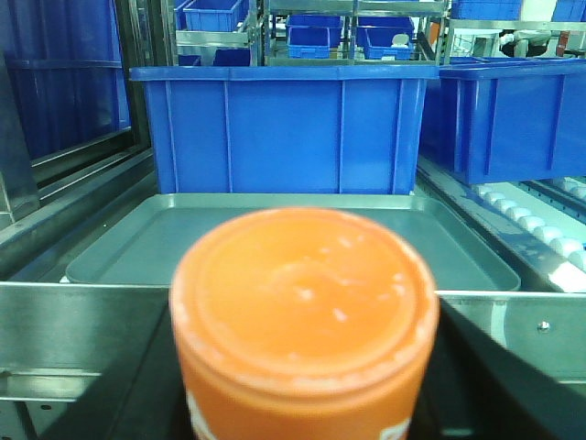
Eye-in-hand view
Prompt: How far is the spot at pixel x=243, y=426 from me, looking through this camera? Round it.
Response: 7 centimeters

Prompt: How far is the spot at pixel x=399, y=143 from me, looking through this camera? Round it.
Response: 55 centimeters

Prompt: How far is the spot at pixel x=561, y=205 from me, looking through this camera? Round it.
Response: 72 centimeters

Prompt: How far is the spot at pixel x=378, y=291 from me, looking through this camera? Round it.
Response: 8 centimeters

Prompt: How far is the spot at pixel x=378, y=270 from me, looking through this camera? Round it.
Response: 9 centimeters

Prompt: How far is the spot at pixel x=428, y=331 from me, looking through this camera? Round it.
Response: 8 centimeters

